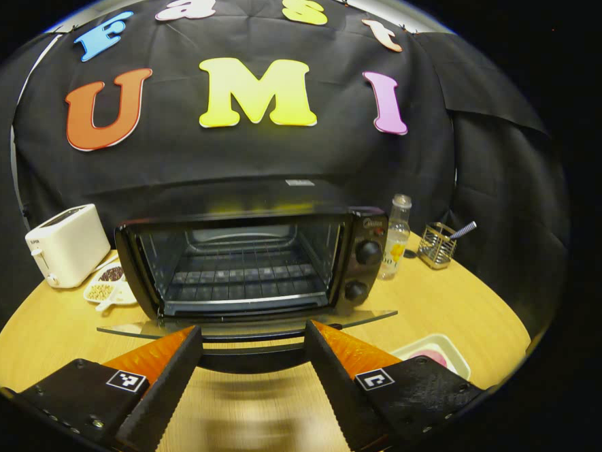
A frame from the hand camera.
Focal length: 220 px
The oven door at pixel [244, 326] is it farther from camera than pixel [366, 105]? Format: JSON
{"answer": false}
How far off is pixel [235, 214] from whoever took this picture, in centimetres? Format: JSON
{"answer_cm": 22.3}
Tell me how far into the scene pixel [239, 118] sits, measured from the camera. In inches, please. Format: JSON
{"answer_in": 20.6}
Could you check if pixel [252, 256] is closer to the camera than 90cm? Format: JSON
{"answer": true}
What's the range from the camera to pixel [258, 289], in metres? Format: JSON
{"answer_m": 0.321}
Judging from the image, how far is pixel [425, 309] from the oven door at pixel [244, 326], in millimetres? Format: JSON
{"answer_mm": 327}
